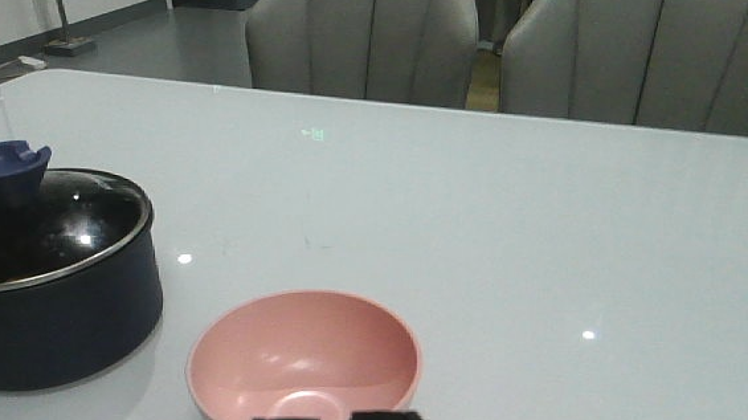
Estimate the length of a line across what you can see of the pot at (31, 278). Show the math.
Real span ≈ 15.9 cm
Edges: (31, 151), (31, 388)
Span in pixels = 388 − 151 = 237 px
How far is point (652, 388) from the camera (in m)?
0.433
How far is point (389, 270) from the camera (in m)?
0.560
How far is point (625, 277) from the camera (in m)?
0.545
